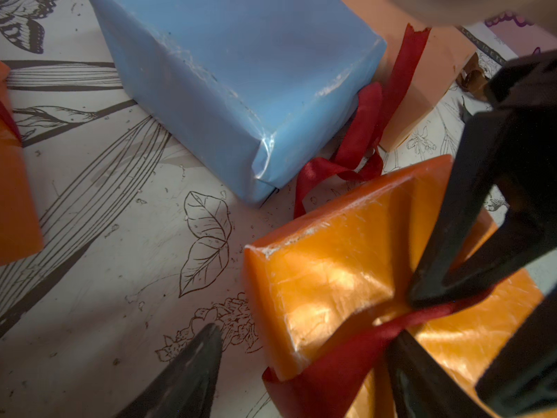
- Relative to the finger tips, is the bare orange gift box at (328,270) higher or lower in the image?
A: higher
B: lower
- A: higher
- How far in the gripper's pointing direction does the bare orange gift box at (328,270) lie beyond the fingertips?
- 12 mm.
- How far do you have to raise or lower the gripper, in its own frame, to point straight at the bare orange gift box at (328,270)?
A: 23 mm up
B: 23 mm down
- A: 23 mm up
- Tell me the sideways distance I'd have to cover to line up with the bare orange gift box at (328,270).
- 10 mm to the right.
